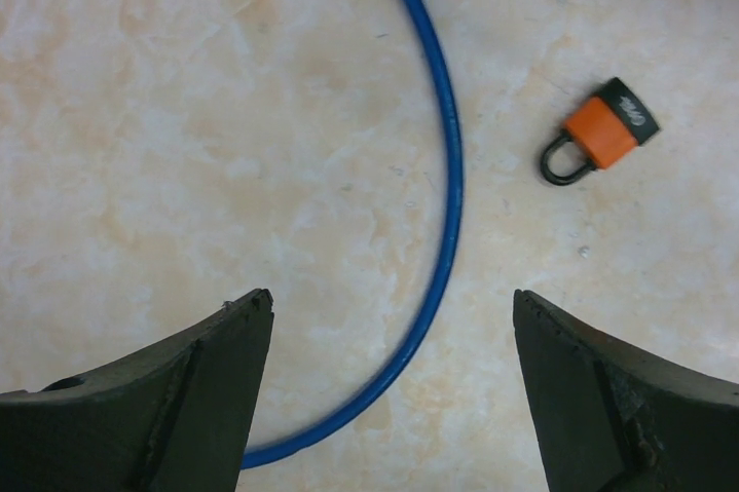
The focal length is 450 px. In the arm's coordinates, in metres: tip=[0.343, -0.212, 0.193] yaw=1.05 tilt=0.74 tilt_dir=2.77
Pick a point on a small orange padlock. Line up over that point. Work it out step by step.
Small orange padlock: at (613, 124)
Spot straight below the gripper: (423, 239)
Error right in the image ≈ 0.120 m
Error up in the image ≈ 0.078 m
Image right, in the arm's axes = (cos(yaw), sin(yaw)) = (cos(1.05), sin(1.05)) = (0.498, 0.867)
Image up, in the arm's axes = (-sin(yaw), cos(yaw)) = (-0.867, 0.498)
Move = error right × image right + error up × image up = 0.120 × (0.498, 0.867) + 0.078 × (-0.867, 0.498) = (-0.008, 0.143) m
Target = tip + move = (0.343, -0.212) + (-0.008, 0.143) = (0.335, -0.069) m
Distance to move = √((-0.008)² + 0.143²) = 0.143 m
Lined up to begin with (within 0.02 m)? 0.143 ≥ 0.02, so no
